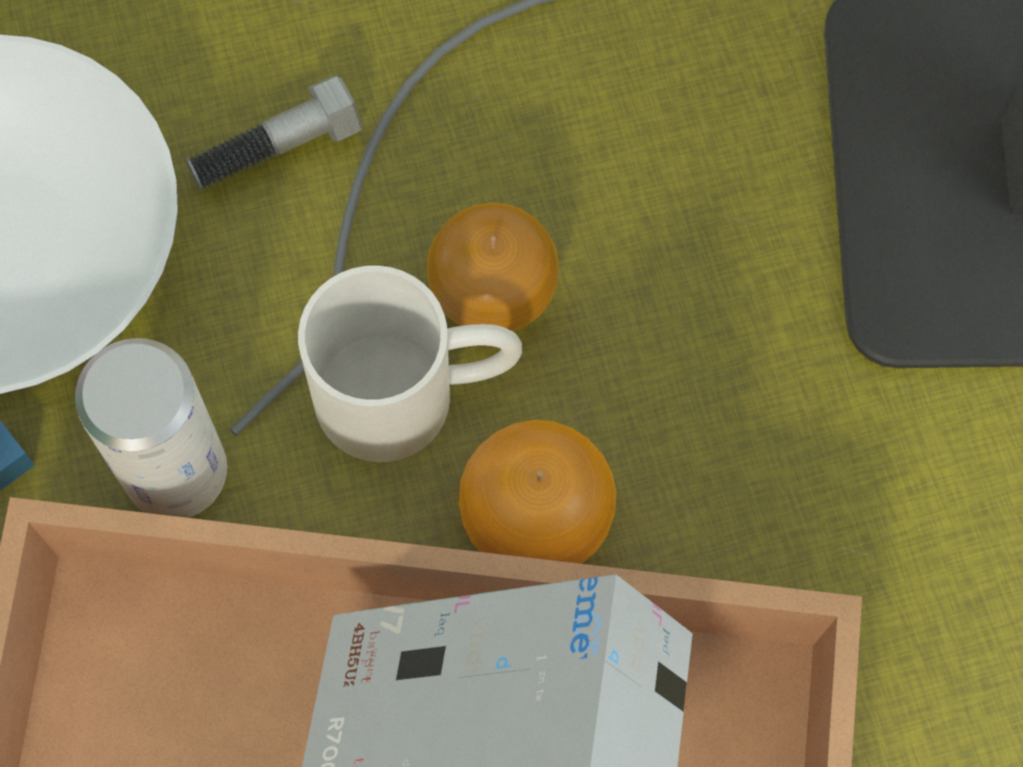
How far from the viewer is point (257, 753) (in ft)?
3.221

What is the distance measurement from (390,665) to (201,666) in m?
0.144

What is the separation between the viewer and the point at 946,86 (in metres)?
1.091

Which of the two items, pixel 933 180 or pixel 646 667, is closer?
pixel 646 667

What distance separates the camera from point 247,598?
1.005m

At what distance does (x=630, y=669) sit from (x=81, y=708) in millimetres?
302

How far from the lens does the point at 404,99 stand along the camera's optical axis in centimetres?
109.1

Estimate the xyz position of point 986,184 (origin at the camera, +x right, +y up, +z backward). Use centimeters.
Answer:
(25.3, 10.6, -107.4)

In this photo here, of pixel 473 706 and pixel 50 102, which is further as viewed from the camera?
pixel 50 102

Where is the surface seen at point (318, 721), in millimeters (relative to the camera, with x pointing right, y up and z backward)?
(-86, -151, -900)

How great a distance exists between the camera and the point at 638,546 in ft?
3.346

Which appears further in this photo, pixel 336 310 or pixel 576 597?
pixel 336 310

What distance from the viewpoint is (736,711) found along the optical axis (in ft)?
3.254

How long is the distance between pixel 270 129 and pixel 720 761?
1.308 ft

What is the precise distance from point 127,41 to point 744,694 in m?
0.482

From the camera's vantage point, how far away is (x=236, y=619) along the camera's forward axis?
39.44 inches

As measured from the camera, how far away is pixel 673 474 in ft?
3.385
